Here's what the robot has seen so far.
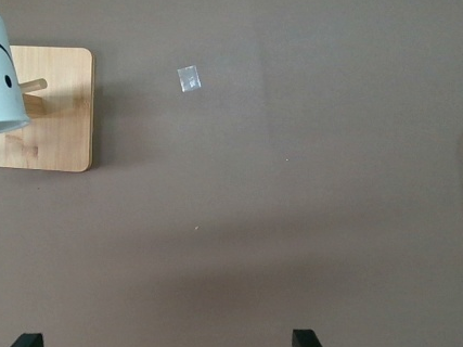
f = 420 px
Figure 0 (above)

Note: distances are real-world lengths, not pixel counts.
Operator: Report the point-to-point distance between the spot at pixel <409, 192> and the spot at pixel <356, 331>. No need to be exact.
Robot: Approximately 19 cm
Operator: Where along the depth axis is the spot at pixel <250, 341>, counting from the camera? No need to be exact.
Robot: Approximately 56 cm
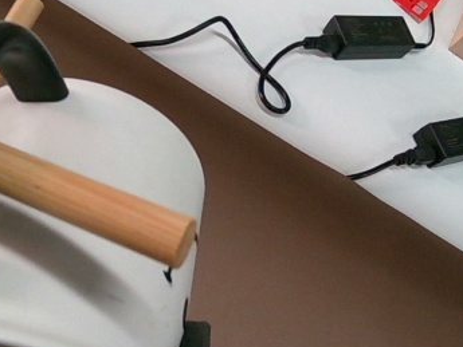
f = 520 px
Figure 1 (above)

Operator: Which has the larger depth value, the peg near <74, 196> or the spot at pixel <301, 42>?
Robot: The spot at pixel <301, 42>
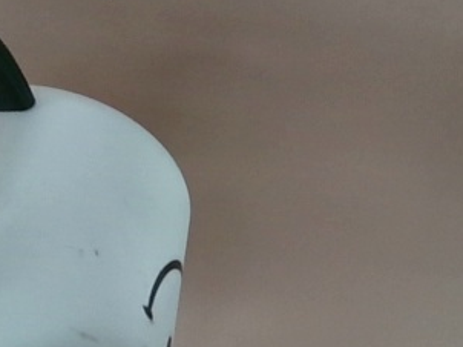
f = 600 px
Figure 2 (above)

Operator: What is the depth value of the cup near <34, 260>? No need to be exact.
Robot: Approximately 12 cm
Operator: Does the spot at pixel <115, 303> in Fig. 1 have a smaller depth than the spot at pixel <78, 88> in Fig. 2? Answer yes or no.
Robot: Yes
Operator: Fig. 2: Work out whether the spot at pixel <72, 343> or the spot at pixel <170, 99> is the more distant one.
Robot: The spot at pixel <170, 99>
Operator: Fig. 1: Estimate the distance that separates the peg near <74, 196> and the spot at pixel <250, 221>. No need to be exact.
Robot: Approximately 39 cm
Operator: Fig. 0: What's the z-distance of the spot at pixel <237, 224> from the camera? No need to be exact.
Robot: Approximately 55 cm
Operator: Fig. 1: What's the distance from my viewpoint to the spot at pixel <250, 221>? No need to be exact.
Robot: Approximately 48 cm
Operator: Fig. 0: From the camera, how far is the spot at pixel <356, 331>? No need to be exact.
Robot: Approximately 56 cm
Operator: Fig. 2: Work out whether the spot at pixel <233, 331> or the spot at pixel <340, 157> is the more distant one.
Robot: The spot at pixel <233, 331>
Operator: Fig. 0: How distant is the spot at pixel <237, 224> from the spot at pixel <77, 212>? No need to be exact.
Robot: Approximately 22 cm
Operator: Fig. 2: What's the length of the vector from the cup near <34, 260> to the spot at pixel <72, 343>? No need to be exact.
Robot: Approximately 2 cm
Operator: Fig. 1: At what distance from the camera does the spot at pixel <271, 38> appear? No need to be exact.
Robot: Approximately 60 cm
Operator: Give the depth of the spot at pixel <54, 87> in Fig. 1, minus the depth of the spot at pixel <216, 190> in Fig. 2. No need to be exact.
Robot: -35 cm
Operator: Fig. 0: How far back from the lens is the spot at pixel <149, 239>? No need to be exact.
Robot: Approximately 55 cm
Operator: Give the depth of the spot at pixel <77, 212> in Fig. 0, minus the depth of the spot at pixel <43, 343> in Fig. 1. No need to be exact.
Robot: 44 cm
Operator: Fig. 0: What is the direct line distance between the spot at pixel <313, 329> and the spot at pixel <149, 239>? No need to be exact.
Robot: Approximately 25 cm
